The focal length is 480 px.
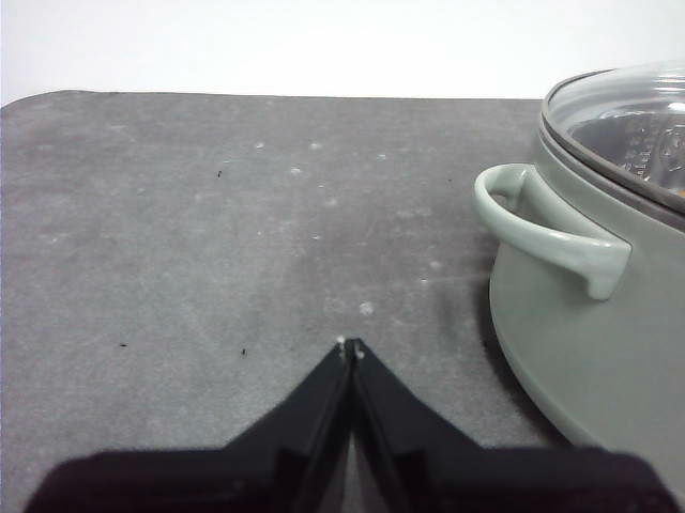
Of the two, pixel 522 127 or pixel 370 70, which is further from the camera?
pixel 370 70

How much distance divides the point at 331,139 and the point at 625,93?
0.354 metres

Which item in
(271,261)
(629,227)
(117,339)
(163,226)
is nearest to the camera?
(629,227)

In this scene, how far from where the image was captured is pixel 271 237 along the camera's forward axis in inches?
15.80

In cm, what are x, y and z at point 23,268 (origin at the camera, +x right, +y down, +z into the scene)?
(-24.3, 0.9, 36.2)

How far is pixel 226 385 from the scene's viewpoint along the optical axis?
274mm

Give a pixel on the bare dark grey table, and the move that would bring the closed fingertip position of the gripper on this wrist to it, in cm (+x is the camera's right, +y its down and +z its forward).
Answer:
(215, 236), offset (-11.1, -4.4, 26.9)

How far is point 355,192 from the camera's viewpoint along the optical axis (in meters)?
0.470

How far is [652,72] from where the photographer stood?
0.294 m

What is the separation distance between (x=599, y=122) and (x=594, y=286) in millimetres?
148

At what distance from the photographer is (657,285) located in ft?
0.542

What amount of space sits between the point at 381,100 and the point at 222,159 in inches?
11.34

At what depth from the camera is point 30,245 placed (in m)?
0.388

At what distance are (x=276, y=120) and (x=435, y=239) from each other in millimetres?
340

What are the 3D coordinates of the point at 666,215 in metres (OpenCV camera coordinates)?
(0.103, -0.014, 0.159)

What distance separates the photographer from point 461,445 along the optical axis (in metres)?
0.077

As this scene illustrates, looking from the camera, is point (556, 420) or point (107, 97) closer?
point (556, 420)

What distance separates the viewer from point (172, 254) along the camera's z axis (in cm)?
37.9
